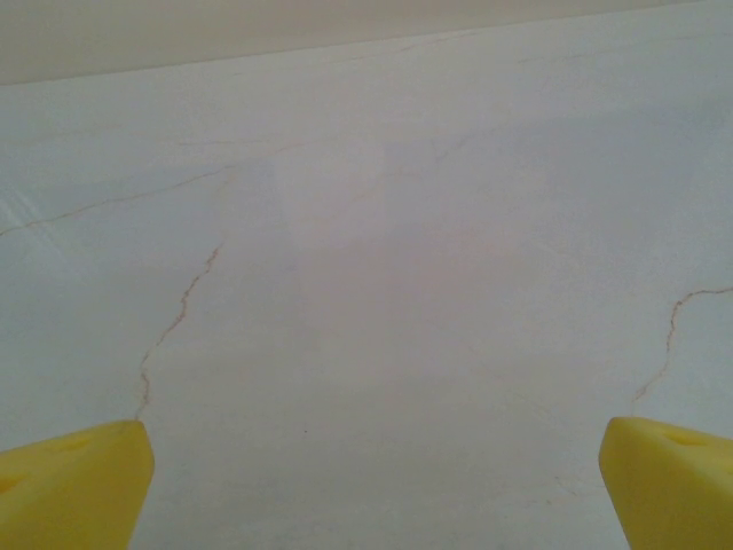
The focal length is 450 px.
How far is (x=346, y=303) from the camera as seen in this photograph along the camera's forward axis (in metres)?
0.198

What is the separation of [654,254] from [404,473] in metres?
0.151

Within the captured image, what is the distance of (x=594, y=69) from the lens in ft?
1.041

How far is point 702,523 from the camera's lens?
67 mm

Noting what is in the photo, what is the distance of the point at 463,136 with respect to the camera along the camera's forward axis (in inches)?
10.76

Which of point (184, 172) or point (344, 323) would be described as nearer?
point (344, 323)

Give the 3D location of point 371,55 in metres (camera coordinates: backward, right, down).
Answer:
(-0.353, 0.004, -0.172)

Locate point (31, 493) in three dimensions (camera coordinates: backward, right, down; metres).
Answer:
(-0.064, -0.048, 0.032)

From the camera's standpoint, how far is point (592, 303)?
191 mm

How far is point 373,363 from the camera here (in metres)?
0.178

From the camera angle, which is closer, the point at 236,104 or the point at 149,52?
the point at 236,104

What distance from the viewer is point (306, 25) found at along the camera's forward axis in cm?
38.3

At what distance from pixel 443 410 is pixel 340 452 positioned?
4.0 centimetres

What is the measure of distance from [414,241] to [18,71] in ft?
1.269

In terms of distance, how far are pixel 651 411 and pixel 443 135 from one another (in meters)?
0.186

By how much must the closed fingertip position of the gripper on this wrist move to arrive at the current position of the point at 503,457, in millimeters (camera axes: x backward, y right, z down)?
(-59, 45, 27)

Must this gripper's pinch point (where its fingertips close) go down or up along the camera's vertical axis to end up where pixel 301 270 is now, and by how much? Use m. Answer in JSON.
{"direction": "up", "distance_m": 0.036}

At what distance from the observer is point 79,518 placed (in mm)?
73

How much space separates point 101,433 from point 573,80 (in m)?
0.338

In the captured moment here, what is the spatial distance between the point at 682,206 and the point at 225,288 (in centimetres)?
22.8

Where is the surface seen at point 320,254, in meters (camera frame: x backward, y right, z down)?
(-0.218, -0.023, -0.009)

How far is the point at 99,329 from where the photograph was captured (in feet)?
0.649

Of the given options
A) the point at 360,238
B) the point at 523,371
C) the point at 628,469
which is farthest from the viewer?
the point at 360,238

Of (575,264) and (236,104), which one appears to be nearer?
(575,264)

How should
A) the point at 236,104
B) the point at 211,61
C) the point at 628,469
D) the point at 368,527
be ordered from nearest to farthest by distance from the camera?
1. the point at 628,469
2. the point at 368,527
3. the point at 236,104
4. the point at 211,61

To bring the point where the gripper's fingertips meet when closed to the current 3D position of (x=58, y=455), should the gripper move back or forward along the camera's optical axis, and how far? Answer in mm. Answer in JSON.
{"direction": "back", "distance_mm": 18}

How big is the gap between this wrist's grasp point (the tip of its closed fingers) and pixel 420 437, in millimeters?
71
